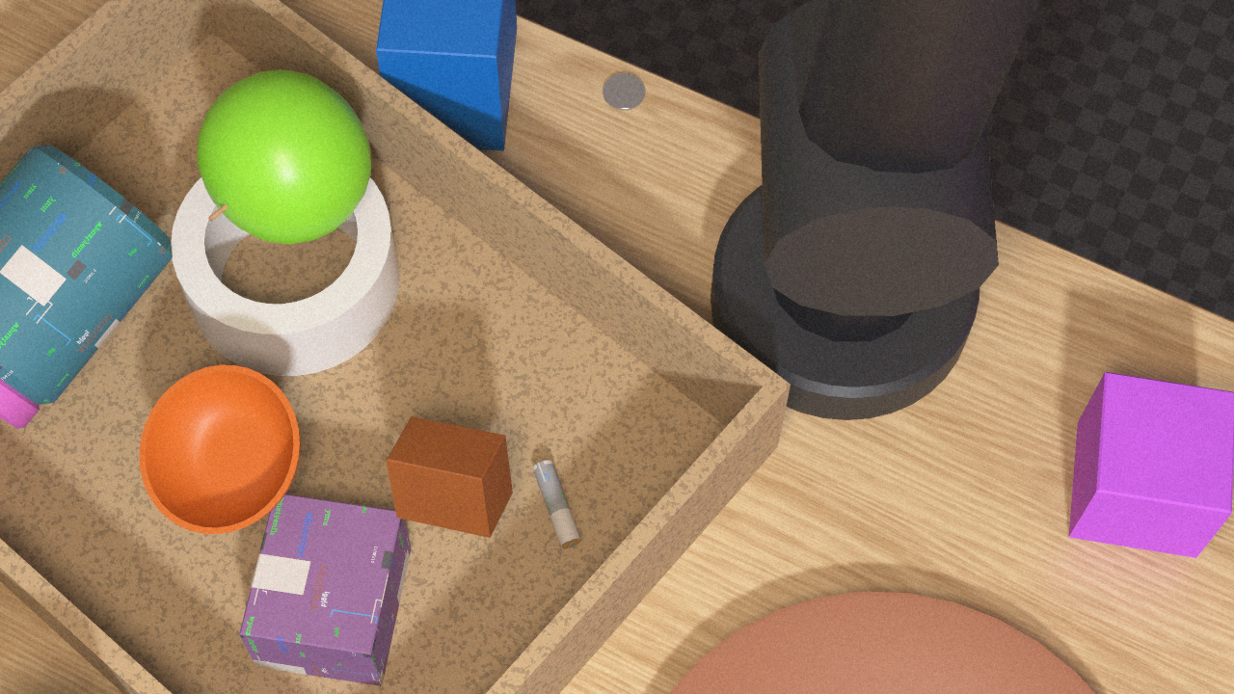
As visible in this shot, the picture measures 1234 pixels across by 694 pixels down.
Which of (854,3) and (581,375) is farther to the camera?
(581,375)

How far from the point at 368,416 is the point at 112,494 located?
0.429 ft

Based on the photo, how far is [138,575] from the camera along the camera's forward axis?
962 mm

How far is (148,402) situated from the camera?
1.002 metres

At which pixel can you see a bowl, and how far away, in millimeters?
(220, 449), 939 millimeters

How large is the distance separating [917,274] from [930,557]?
16.3 cm

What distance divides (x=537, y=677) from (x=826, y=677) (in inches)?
5.70

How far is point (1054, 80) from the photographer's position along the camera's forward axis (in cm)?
215.2

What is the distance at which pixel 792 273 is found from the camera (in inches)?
34.82

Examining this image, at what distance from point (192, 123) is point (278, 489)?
9.93 inches

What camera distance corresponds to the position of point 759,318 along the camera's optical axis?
3.248 ft

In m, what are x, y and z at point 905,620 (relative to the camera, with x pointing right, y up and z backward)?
(0.137, -0.129, -0.943)

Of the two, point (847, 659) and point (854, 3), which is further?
point (847, 659)

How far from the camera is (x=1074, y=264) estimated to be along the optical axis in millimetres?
1045

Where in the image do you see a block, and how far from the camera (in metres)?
(450, 476), 0.888 metres

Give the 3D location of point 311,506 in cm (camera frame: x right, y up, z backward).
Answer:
(-14.1, -7.4, -92.3)

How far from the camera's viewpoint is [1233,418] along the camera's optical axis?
0.938 m

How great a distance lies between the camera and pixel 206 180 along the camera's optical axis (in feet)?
3.111

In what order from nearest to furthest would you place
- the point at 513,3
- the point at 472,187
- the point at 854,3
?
the point at 854,3 → the point at 472,187 → the point at 513,3
